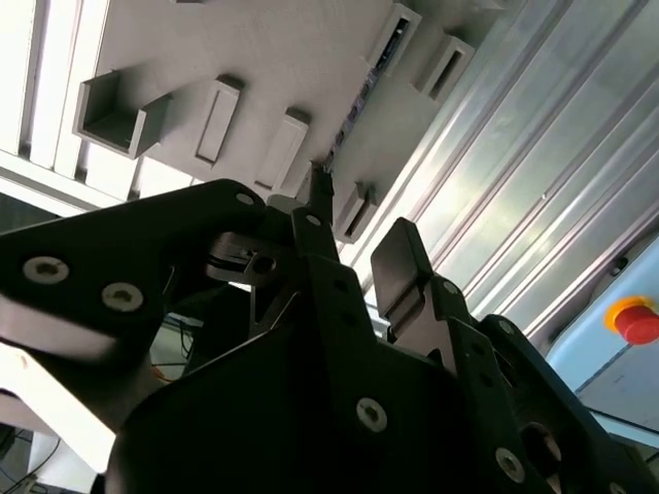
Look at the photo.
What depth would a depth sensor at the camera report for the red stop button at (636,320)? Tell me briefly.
Its depth is about 294 mm.
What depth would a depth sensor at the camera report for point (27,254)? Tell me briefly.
Its depth is about 68 mm.
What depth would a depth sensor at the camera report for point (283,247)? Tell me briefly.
Its depth is about 110 mm.
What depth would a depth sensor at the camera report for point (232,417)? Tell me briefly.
Its depth is about 63 mm.
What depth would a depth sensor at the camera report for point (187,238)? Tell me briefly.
Its depth is about 92 mm.
